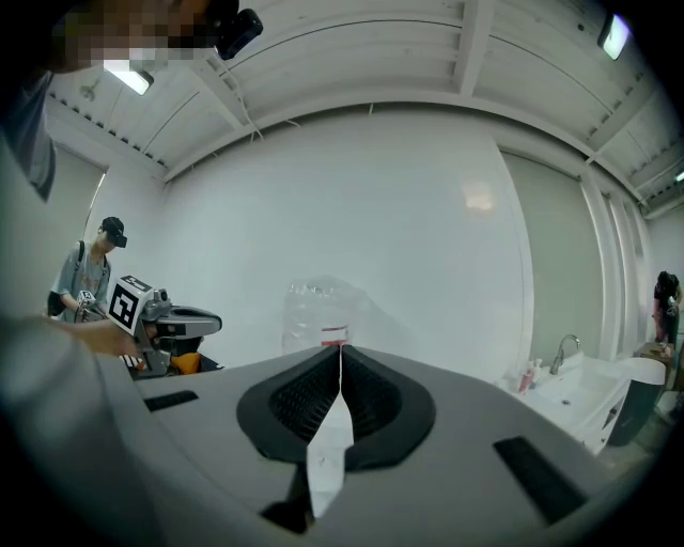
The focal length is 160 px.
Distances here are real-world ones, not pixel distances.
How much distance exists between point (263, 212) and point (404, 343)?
47.70 inches

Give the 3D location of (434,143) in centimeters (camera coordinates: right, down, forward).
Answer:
(63.5, -89.0, 86.6)

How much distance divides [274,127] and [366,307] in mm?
1816

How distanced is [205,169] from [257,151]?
33.46 inches

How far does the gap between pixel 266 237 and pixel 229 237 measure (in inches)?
15.11

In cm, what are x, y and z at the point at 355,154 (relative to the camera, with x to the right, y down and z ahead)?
(8.3, -80.7, 97.3)

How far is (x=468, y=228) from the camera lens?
748mm

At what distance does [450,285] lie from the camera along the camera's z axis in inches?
28.74

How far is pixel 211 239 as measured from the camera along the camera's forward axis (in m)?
1.139

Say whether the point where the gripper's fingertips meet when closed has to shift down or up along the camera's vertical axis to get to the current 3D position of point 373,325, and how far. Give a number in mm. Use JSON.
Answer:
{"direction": "down", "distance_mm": 218}

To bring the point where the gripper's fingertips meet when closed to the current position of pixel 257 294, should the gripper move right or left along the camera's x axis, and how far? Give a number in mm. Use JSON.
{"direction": "left", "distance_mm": 541}

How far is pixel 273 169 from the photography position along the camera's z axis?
1108 millimetres

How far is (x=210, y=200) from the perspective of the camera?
124.3cm

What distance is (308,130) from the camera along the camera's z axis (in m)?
1.113

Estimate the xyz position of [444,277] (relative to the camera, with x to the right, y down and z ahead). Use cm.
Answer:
(51.1, 3.1, 74.4)

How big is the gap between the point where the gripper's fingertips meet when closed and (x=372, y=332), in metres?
0.729

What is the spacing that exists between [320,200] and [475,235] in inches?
36.74

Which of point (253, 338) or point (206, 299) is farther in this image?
point (206, 299)

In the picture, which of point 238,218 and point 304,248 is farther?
point 238,218

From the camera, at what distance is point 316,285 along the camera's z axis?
1.777 feet

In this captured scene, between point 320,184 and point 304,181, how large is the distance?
132mm

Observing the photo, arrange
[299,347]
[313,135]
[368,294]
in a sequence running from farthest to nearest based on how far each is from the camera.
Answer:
[313,135] > [368,294] > [299,347]

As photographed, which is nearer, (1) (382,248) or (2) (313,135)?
(1) (382,248)

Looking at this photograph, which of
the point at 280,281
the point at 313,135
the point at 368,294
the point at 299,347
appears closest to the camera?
the point at 299,347

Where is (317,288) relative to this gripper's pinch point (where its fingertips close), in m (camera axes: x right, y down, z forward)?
(-0.078, 0.007, 0.431)

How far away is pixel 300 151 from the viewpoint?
108.2cm

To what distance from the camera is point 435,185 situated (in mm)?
825
